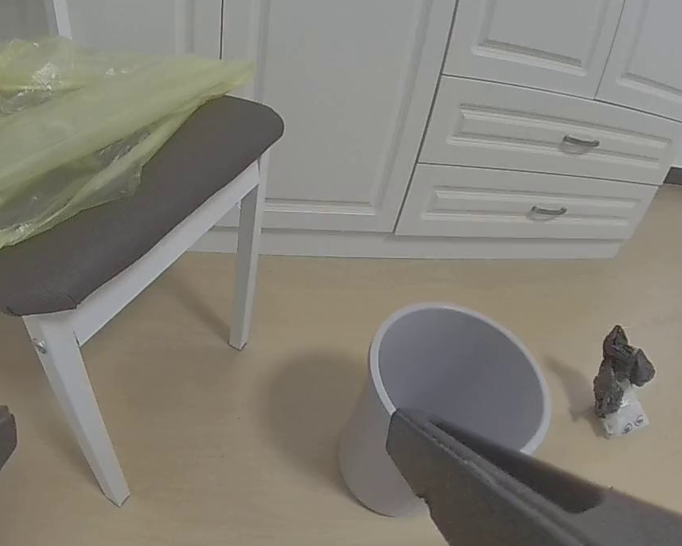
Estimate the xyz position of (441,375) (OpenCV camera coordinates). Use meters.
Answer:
(0.152, 0.153, 0.644)

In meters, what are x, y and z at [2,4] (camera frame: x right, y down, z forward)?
(-0.524, -0.438, 0.432)

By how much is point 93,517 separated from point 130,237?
0.451 m

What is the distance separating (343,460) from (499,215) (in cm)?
67.1

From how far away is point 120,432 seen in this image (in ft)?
1.839

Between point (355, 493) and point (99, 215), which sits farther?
point (355, 493)

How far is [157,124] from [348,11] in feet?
1.484

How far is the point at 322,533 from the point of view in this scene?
0.545 meters

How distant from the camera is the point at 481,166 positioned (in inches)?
34.92

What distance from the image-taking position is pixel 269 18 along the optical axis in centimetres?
58.7

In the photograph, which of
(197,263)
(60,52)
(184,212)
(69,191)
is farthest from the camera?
(197,263)

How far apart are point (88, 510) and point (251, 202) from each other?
482mm

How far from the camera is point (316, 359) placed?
769 millimetres

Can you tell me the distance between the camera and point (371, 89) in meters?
0.718

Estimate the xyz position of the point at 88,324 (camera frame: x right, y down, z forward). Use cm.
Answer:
(-18.7, 4.5, 27.7)

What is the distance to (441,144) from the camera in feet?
2.722

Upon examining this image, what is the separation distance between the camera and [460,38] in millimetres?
687

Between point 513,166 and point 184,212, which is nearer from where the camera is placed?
point 184,212

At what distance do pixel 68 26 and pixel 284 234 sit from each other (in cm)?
59.8

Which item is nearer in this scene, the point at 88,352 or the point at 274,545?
the point at 274,545

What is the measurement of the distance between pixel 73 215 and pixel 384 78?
61.8 centimetres

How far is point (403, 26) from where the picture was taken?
0.652m

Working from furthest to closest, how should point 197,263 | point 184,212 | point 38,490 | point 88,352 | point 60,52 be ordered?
point 197,263 > point 88,352 > point 38,490 > point 60,52 > point 184,212
